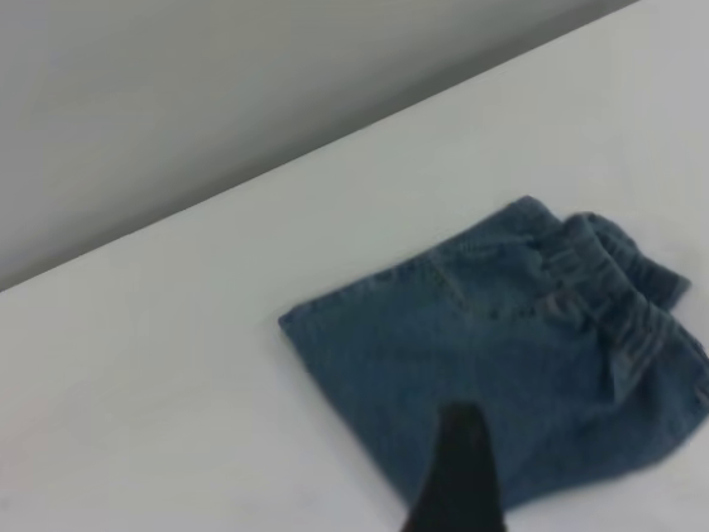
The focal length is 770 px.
Operator: What's the depth of the spot at (247, 440) in this frame? Measure in cm.
Robot: 47.7cm
Operator: The spot at (262, 30) is how far from the camera? Measure in cm.
Robot: 54.3cm
Operator: What's the depth to the spot at (249, 101)? Measure in cm.
Robot: 59.2cm
Operator: Tell me the distance between the camera and the spot at (259, 37). Measure in cm.
Robot: 54.6cm
